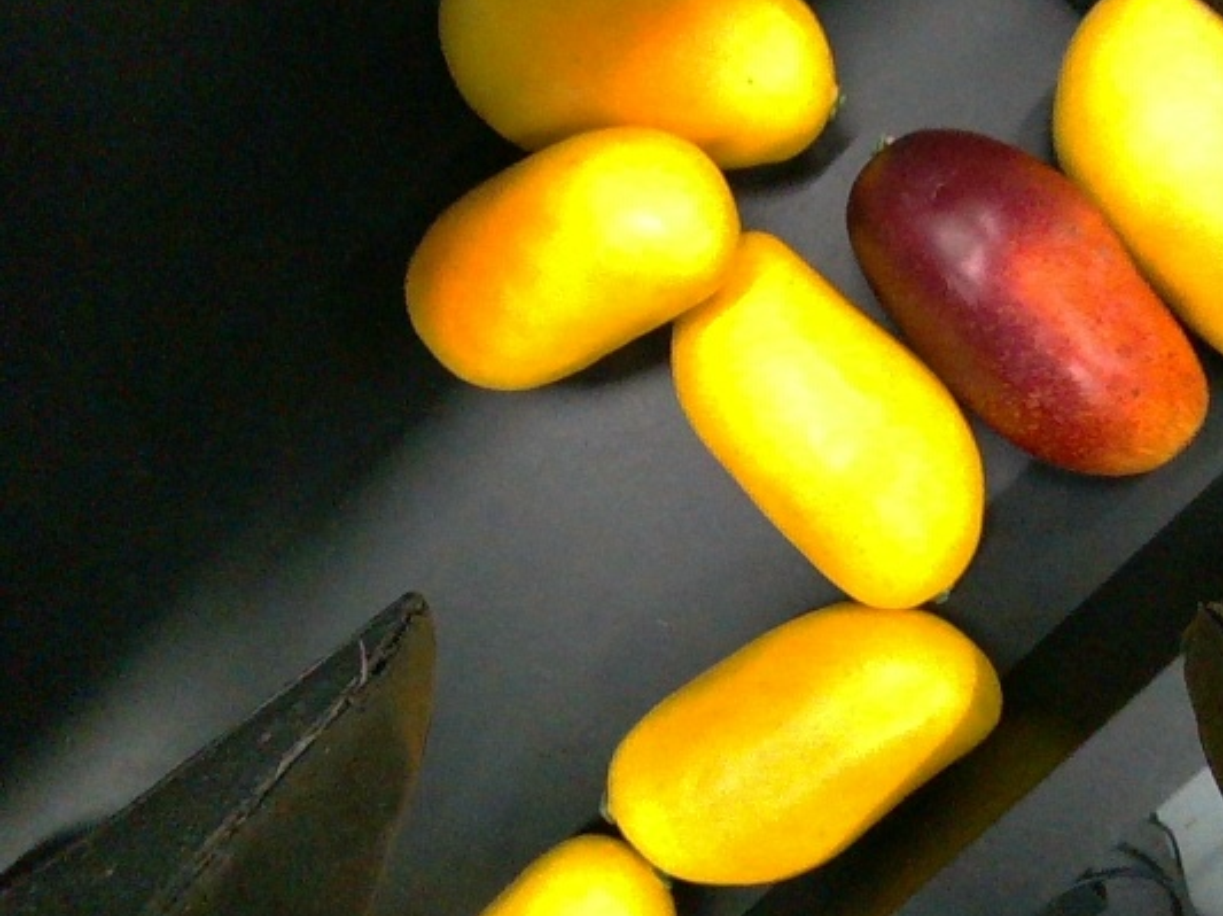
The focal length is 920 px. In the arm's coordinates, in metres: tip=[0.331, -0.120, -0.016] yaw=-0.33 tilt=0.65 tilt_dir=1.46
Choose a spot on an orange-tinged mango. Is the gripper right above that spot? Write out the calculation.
Orange-tinged mango: at (574, 253)
Where the gripper would land: (849, 573)
Offset right in the picture ≈ -0.067 m
Offset up in the picture ≈ 0.079 m
Picture right, in the arm's axes = (cos(yaw), sin(yaw)) = (cos(-0.33), sin(-0.33)) = (0.946, -0.324)
Picture up, in the arm's axes = (-sin(yaw), cos(yaw)) = (0.324, 0.946)
Move = offset right × picture right + offset up × picture up = -0.067 × (0.946, -0.324) + 0.079 × (0.324, 0.946) = (-0.038, 0.096) m
Goal = tip + move = (0.331, -0.120) + (-0.038, 0.096) = (0.293, -0.024) m
Length of the move = √((-0.038)² + 0.096²) = 0.103 m
Lined up (within 0.02 m)? 0.103 ≥ 0.02, so no
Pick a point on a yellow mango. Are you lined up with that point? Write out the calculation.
Yellow mango: at (804, 770)
Where the gripper would land: (849, 573)
Offset right in the picture ≈ -0.011 m
Offset up in the picture ≈ -0.052 m
Picture right, in the arm's axes = (cos(yaw), sin(yaw)) = (cos(-0.33), sin(-0.33)) = (0.946, -0.324)
Picture up, in the arm's axes = (-sin(yaw), cos(yaw)) = (0.324, 0.946)
Move = offset right × picture right + offset up × picture up = -0.011 × (0.946, -0.324) + (-0.052) × (0.324, 0.946) = (-0.027, -0.046) m
Goal = tip + move = (0.331, -0.120) + (-0.027, -0.046) = (0.304, -0.166) m
Length of the move = √((-0.027)² + (-0.046)²) = 0.053 m
Lined up (within 0.02 m)? 0.053 ≥ 0.02, so no
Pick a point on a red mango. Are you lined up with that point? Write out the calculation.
Red mango: at (1026, 299)
Where the gripper would land: (849, 573)
Offset right in the picture ≈ 0.045 m
Offset up in the picture ≈ 0.070 m
Picture right, in the arm's axes = (cos(yaw), sin(yaw)) = (cos(-0.33), sin(-0.33)) = (0.946, -0.324)
Picture up, in the arm's axes = (-sin(yaw), cos(yaw)) = (0.324, 0.946)
Move = offset right × picture right + offset up × picture up = 0.045 × (0.946, -0.324) + 0.070 × (0.324, 0.946) = (0.065, 0.052) m
Goal = tip + move = (0.331, -0.120) + (0.065, 0.052) = (0.396, -0.068) m
Length of the move = √(0.065² + 0.052²) = 0.083 m
Lined up (within 0.02 m)? 0.083 ≥ 0.02, so no
